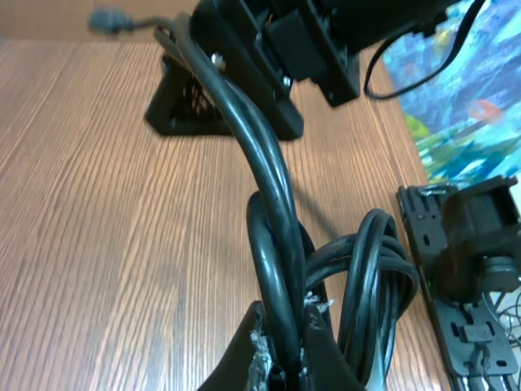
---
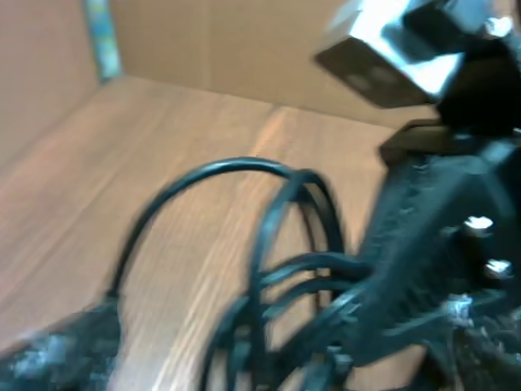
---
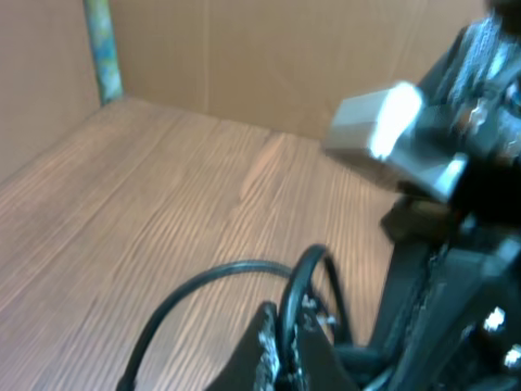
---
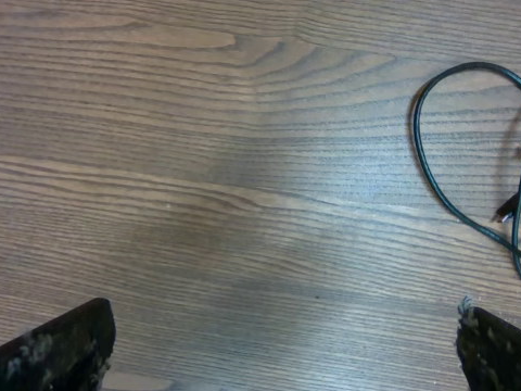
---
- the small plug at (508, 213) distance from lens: 26 centimetres.
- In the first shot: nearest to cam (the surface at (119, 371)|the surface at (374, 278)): The surface at (374, 278).
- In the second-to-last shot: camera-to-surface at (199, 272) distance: 52 centimetres.
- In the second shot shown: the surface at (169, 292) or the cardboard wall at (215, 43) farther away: The cardboard wall at (215, 43).
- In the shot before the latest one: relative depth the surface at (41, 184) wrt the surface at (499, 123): 52 centimetres.
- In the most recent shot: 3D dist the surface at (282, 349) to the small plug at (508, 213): 21 centimetres.
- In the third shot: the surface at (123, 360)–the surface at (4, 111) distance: 44 centimetres.
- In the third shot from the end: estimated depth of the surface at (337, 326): 12 centimetres.
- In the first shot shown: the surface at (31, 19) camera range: 73 centimetres.
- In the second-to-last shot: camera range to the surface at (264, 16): 67 centimetres.
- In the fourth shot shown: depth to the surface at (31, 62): 31 centimetres.
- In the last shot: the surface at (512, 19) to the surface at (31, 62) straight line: 39 centimetres.
